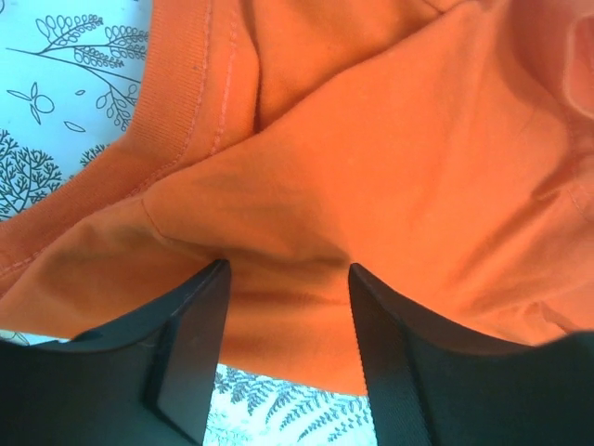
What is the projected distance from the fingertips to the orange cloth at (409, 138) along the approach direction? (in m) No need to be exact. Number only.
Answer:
0.03
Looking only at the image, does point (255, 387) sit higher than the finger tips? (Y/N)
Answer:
N.
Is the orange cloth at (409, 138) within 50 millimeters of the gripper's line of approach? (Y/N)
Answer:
N.
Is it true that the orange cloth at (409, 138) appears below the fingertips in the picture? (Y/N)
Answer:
N.
